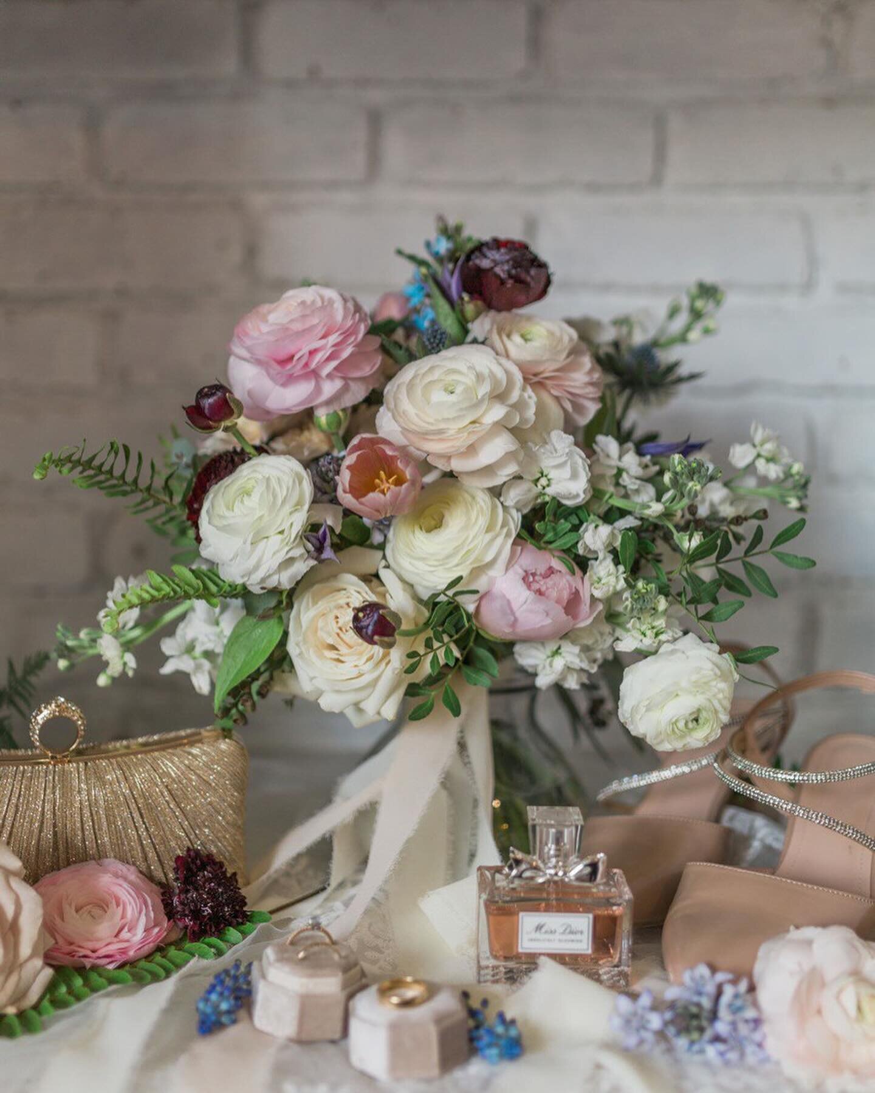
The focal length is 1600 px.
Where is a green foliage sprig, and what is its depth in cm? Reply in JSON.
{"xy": [126, 482], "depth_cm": 85.7}
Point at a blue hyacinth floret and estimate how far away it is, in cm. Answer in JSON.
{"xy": [696, 1019], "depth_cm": 75.7}
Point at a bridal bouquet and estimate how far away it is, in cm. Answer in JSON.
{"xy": [445, 509], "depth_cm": 84.2}
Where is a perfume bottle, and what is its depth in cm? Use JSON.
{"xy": [553, 907], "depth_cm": 80.8}
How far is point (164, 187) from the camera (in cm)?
112.0
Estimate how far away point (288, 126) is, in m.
1.115
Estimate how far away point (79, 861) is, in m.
0.858
